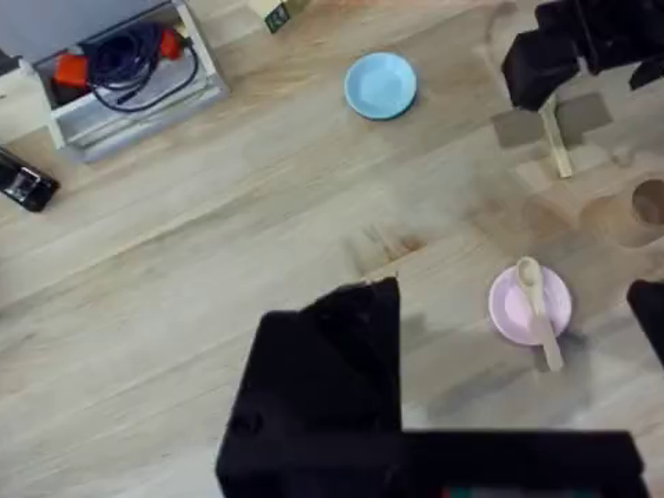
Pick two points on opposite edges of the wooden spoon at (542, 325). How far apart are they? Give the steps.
True size: about 10.8 cm
Opposite edges: (525, 258), (553, 369)
Apparent size = sqrt((553 - 525)^2 + (369 - 258)^2) = 114 px
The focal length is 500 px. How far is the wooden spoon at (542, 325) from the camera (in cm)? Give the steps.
Depth = focal length * true size / apparent size = 500 * 10.8 / 114 = 47.4 cm
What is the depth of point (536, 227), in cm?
51.5
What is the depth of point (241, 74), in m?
0.576
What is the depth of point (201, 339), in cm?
51.3
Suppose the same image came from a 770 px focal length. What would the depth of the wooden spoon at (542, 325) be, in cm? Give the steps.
Depth = focal length * true size / apparent size = 770 * 10.8 / 114 = 72.9 cm
